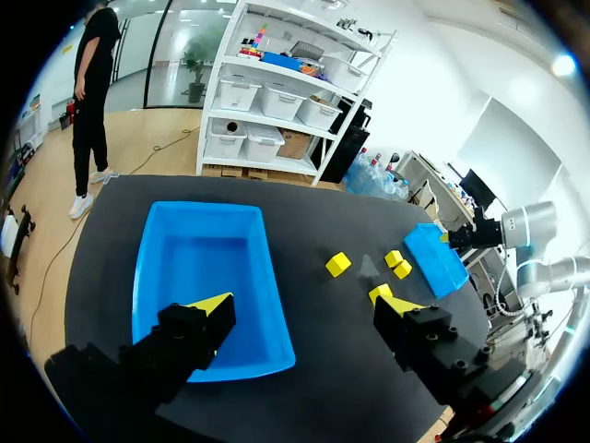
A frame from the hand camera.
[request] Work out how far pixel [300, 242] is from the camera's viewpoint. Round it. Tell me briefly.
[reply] Close to 38 centimeters.
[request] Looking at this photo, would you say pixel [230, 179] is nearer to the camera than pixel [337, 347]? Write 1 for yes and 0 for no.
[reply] 0
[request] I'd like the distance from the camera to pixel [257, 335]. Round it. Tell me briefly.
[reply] Estimated at 23 centimeters.
